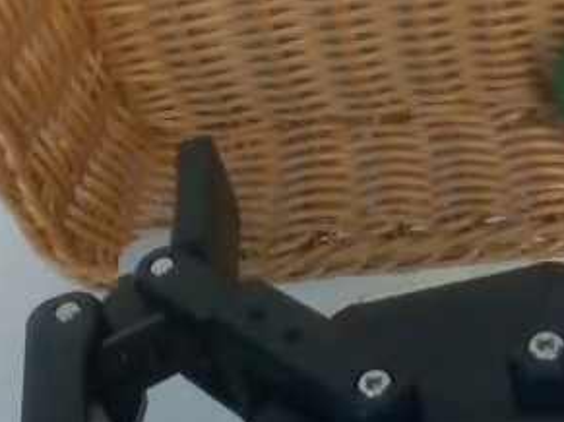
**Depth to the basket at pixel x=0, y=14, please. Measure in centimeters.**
36.8

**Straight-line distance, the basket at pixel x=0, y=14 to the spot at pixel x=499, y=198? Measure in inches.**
6.6

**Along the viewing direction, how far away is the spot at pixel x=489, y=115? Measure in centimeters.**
40.0

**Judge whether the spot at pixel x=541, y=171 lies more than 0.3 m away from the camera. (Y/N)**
Y

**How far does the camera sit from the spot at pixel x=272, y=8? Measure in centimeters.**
38.7

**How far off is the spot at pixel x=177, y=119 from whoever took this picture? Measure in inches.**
16.4

